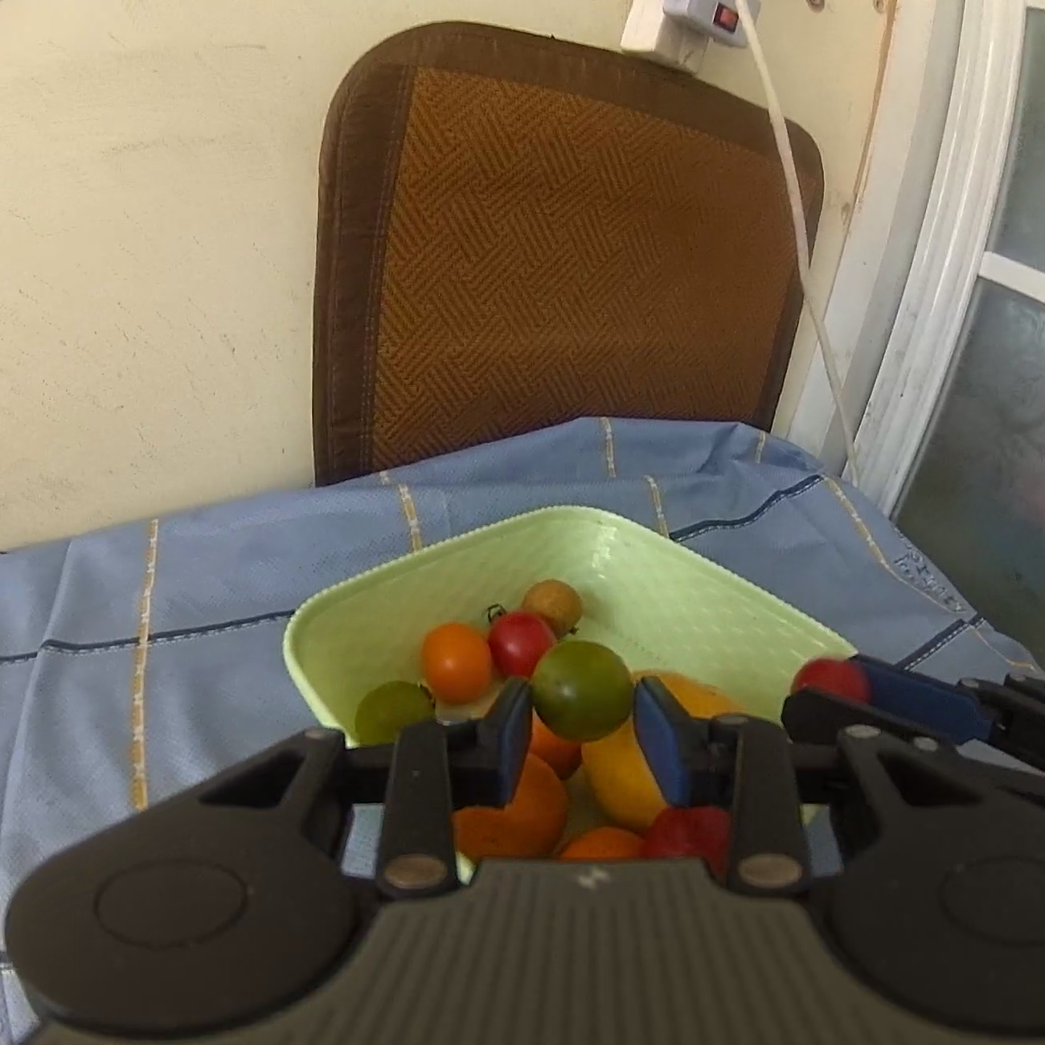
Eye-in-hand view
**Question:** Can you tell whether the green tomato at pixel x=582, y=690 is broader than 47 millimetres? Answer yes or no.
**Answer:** No.

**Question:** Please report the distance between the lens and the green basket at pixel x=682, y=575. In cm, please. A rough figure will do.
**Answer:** 27

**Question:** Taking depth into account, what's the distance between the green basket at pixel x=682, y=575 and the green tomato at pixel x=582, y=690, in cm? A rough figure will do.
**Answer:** 13

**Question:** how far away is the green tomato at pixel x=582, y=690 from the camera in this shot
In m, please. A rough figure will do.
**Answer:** 0.15

